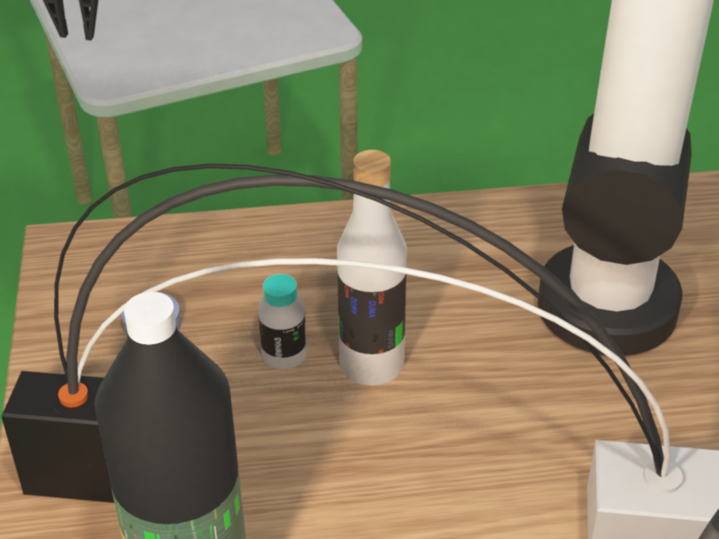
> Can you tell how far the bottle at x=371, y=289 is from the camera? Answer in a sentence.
From the lens, the bottle at x=371, y=289 is about 1075 millimeters away.
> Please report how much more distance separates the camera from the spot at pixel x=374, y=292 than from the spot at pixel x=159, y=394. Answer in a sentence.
Along the optical axis, the spot at pixel x=374, y=292 is offset behind the spot at pixel x=159, y=394 by 291 millimeters.
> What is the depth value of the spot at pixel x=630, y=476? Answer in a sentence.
The camera is separated from the spot at pixel x=630, y=476 by 989 millimeters.
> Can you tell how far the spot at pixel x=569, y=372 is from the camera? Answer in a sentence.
The camera sees the spot at pixel x=569, y=372 at a depth of 1164 millimeters.
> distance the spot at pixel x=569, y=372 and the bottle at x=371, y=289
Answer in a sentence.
From the spot at pixel x=569, y=372 to the bottle at x=371, y=289 it is 217 millimeters.
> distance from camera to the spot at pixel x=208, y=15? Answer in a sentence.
The camera's distance to the spot at pixel x=208, y=15 comes out to 1980 millimeters.
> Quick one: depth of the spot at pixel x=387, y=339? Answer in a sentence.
The spot at pixel x=387, y=339 has a depth from the camera of 1119 millimeters.
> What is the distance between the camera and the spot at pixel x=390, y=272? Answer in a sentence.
The distance from the camera to the spot at pixel x=390, y=272 is 1068 millimeters.
